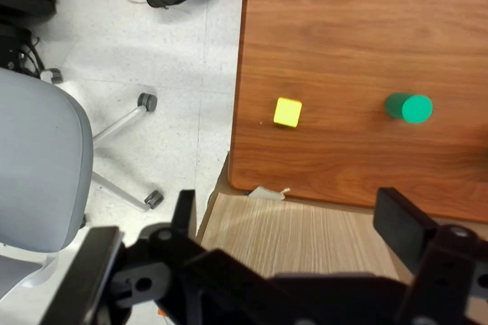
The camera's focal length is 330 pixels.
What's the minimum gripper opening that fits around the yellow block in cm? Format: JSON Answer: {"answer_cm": 3.0}
